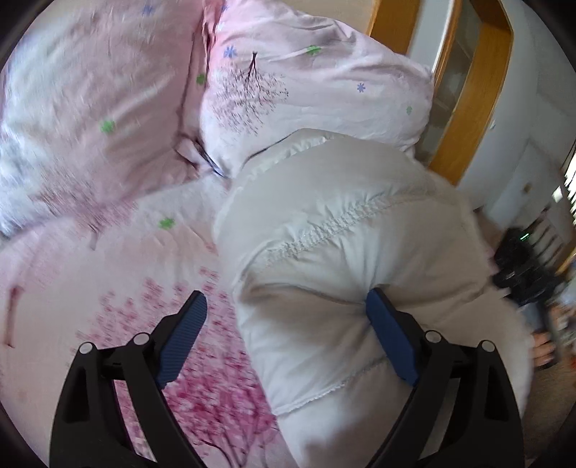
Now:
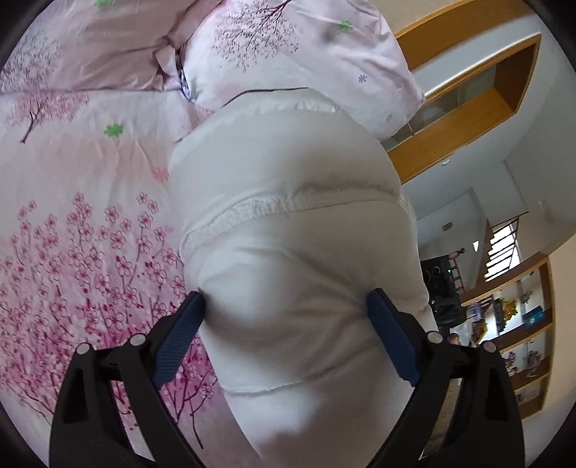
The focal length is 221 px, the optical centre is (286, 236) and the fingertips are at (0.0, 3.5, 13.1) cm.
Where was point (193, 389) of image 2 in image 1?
[264, 423]
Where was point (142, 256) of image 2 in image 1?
[210, 317]
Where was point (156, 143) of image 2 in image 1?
[206, 224]
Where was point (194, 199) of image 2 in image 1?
[230, 262]
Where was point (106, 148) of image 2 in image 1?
[163, 239]
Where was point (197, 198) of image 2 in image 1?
[231, 261]
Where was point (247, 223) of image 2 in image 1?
[265, 270]
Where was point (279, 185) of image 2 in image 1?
[284, 231]
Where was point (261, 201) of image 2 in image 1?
[274, 249]
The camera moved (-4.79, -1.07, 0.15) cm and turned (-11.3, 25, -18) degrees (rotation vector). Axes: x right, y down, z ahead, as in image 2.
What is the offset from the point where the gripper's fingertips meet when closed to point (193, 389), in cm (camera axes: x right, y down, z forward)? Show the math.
Match in image 1: (264, 423)
Lens distortion: large, but it mostly cancels out here
Corrected for the turn = (264, 423) rotated by (11.3, -25, 18) degrees = (110, 355)
Shift in x = 110 - 193 = -83 px
Pixels from centre = 110 - 286 = -176 px
Depth = (focal length * move right - pixels from centre * move ahead) / shift = (221 * (-4.79) - (-176) * 0.15) / (-83) = (-1058.59 - (-26.4)) / (-83) = -1032.19 / (-83) = 12.4 cm
Right of the camera ~ -6.9 cm
Down from the camera ~ 11.3 cm
Offset = (right, down, depth) - fingertips = (-6.9, 11.3, 12.4) - (0.0, 3.5, 13.1) = (-6.9, 7.8, -0.7) cm
Between the fingers? no
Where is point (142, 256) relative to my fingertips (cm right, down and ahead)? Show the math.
Match in image 1: (210, 317)
Lens distortion: too large to triangulate
Estimated depth ~ 14.4 cm
Right of the camera ~ -11.1 cm
Down from the camera ~ 1.5 cm
Offset = (right, down, depth) - fingertips = (-11.1, 1.5, 14.4) - (0.0, 3.5, 13.1) = (-11.1, -2.0, 1.3) cm
Between the fingers? no
